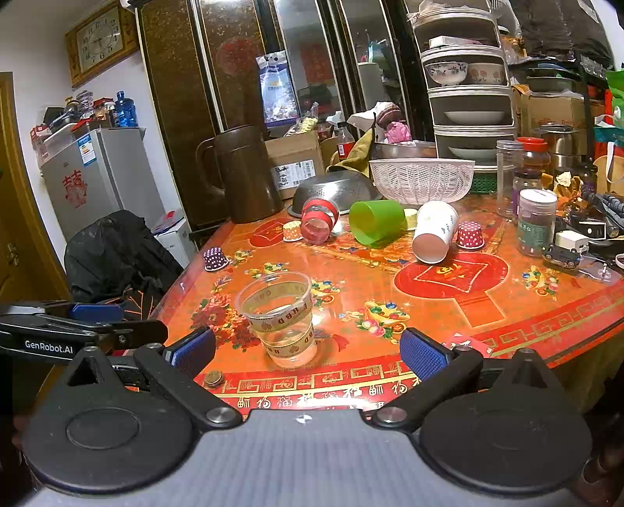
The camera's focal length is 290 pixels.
Prompt: Estimate the distance between the camera and the surface at <88, 117>.
Response: 114.2 centimeters

Prompt: How far does the surface at <490, 332> lie from the point of view of this shot?
Response: 24.3 centimeters

Prompt: Need to know how much deeper the surface at <119, 158> is than the surface at <83, 359>.
Response: 121.2 centimeters

Prompt: Is the distance from the camera to the surface at <273, 296> greater than the distance to the surface at <76, 221>?
Response: No

Prompt: Find the real distance, not the image one, between the surface at <119, 158> and the surface at <83, 359>.
Response: 165.8 centimeters

Prompt: Are the camera and the surface at <320, 297> more than 72 centimeters apart?
Response: No

Prompt: Let me check the distance from the surface at <88, 117> to the surface at <76, 221>.
Response: 60.1 centimeters

